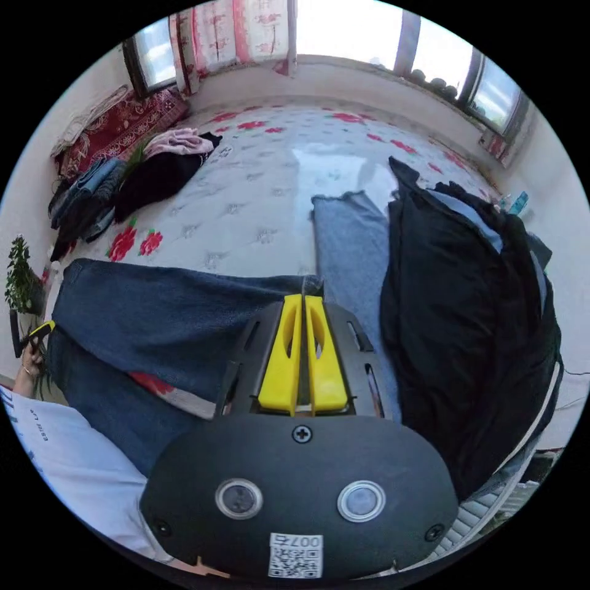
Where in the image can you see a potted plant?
(21, 286)

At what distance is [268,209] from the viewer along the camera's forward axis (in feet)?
1.346

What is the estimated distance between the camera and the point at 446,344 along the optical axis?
0.759 ft

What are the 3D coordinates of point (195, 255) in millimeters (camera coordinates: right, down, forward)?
(-236, -110, 372)

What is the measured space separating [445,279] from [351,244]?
23.2 centimetres

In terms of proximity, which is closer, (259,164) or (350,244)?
(350,244)

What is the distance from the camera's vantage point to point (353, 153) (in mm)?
523

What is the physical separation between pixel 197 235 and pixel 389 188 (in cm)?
60.6

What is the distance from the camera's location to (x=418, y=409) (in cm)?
19.6

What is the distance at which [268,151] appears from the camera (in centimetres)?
51.8

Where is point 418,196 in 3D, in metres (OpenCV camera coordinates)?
(0.402, -0.336, 0.410)

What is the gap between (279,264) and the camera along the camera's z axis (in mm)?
360

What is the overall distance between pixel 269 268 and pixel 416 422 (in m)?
0.394

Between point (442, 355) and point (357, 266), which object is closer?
point (442, 355)

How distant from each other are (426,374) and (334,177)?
0.565m

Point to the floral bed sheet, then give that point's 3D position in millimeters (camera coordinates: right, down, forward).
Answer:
(270, 183), at (-67, -350, 446)

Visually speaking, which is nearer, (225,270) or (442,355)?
(442,355)

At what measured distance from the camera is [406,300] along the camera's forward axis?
0.304m

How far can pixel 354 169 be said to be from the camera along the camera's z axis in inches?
18.92
